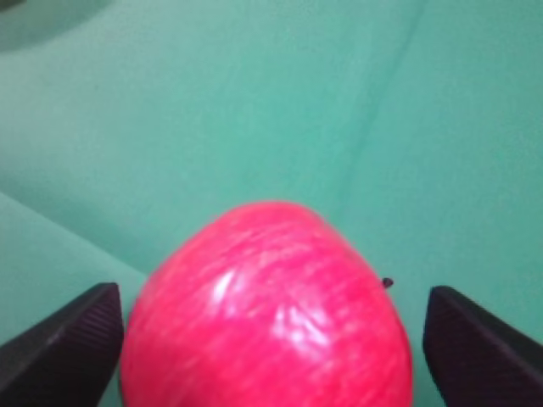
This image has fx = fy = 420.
### Is pixel 143,164 further away from the camera than the apple at 267,315? Yes or no?
yes

### Quick one: depth of pixel 154,80?
6.8 inches

### How far back from the lens is pixel 237,118?
6.6 inches

### Where along the depth axis is pixel 299,156, counting from the camera?
6.4 inches

### Find the distance between pixel 434,122 and the camera.
6.4 inches

### Say how far pixel 299,156 is from the apple at 267,315.
3.5 inches

### Along the viewing direction, how far away is pixel 167,37?
6.9 inches

